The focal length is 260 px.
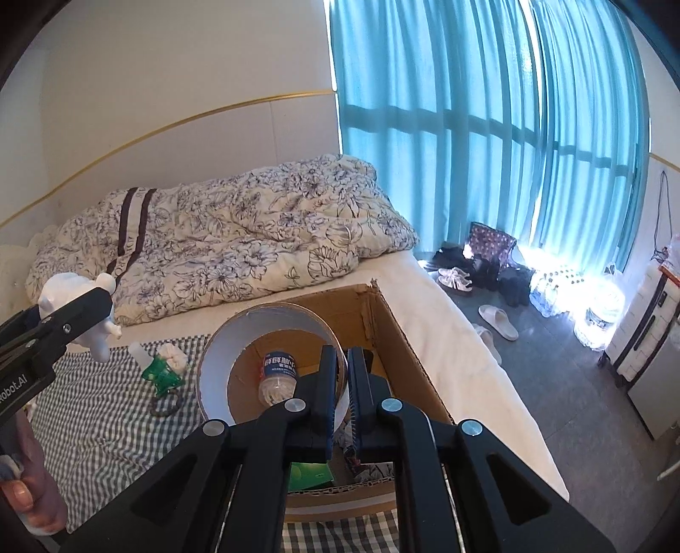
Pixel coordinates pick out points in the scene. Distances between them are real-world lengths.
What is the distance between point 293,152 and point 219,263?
81.4cm

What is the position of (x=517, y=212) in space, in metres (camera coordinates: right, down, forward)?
(1.390, -0.573, 1.662)

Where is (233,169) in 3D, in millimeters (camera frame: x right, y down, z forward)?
(-545, -594, 1175)

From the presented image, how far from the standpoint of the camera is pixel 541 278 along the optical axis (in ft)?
4.142

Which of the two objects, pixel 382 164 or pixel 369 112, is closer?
pixel 369 112

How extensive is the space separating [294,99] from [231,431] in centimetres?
139.0

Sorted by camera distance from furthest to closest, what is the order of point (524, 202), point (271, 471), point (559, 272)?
1. point (524, 202)
2. point (559, 272)
3. point (271, 471)

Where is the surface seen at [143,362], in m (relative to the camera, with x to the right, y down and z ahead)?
(-0.410, 0.159, 0.418)

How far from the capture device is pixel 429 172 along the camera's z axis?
142.5cm

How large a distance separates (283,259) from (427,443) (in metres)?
0.619

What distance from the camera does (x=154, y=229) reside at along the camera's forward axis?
0.884 m

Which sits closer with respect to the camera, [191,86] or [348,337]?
[348,337]

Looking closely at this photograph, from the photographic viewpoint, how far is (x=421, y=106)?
1189 millimetres

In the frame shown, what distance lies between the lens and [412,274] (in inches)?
25.88

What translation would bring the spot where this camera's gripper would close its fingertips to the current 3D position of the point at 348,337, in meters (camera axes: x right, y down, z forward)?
(0.014, 0.050, 0.310)

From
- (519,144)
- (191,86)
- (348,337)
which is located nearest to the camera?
(348,337)

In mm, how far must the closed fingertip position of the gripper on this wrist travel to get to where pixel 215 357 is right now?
76

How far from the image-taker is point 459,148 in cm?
138.4

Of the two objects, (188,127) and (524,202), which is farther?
(524,202)

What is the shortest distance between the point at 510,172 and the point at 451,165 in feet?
1.719

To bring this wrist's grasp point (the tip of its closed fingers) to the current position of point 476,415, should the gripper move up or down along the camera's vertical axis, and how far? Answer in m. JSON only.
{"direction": "down", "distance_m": 0.164}

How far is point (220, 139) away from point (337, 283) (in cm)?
103.0

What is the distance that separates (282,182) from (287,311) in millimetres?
794

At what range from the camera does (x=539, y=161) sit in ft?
4.607

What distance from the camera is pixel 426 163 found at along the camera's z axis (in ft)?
4.569

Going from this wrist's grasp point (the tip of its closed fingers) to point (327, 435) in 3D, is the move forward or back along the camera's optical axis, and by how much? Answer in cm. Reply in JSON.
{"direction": "back", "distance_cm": 6.0}

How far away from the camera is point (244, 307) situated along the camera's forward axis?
0.637m
